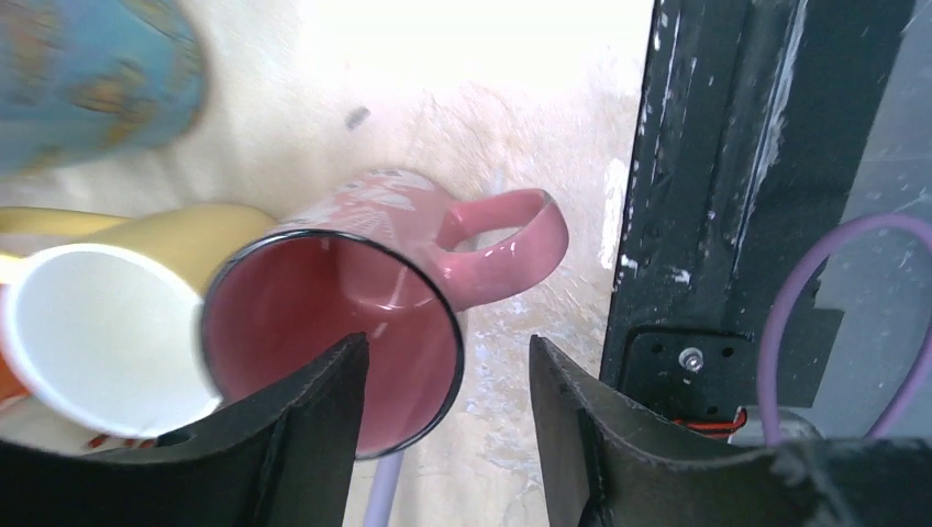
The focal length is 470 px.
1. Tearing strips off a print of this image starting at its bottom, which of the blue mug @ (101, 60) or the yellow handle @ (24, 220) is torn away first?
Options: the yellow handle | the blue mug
the yellow handle
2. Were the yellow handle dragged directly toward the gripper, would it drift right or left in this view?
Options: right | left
right
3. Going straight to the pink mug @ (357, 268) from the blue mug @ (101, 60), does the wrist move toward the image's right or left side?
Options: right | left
right
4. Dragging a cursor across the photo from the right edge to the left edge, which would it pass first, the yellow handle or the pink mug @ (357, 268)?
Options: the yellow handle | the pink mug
the pink mug
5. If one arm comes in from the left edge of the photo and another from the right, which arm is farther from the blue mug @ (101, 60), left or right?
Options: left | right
right
